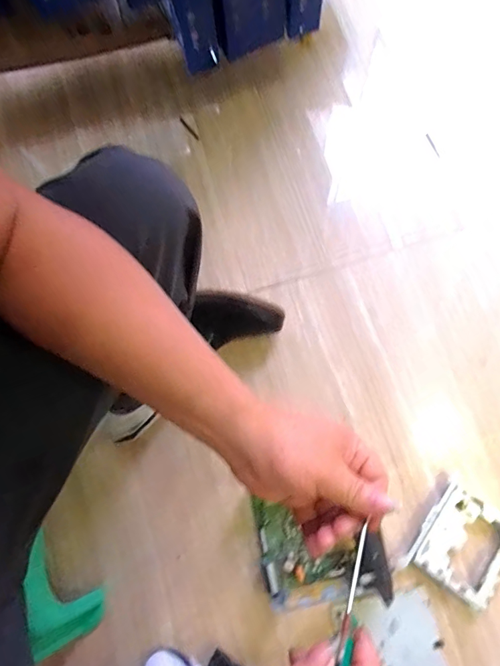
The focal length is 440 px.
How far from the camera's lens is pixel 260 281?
84.3cm

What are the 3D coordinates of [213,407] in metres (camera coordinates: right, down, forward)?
(-0.025, 0.053, 0.308)

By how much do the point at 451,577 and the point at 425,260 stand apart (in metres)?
0.544

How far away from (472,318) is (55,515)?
31.48 inches

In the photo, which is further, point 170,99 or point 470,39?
point 470,39

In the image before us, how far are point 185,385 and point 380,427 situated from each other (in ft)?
1.726

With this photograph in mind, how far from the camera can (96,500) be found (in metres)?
0.721

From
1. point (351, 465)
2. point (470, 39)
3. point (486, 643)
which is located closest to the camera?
point (351, 465)

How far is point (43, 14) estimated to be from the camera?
71.4 cm

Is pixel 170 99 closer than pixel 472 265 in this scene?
No

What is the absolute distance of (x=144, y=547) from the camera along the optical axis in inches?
27.77

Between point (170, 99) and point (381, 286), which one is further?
point (170, 99)

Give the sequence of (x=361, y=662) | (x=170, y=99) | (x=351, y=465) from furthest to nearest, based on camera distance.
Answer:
(x=170, y=99) > (x=351, y=465) > (x=361, y=662)

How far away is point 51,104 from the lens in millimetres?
997

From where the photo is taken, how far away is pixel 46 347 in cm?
33.0

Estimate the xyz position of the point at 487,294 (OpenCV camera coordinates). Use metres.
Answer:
(0.439, -0.069, 0.792)

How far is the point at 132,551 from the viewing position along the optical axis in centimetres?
70.4

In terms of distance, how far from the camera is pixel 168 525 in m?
0.711

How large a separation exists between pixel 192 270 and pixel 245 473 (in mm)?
200

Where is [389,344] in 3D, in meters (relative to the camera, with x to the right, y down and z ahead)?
(0.254, 0.022, 0.779)

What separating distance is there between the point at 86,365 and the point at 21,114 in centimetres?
91.3

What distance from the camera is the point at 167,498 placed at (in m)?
0.719

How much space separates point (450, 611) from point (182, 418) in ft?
2.005
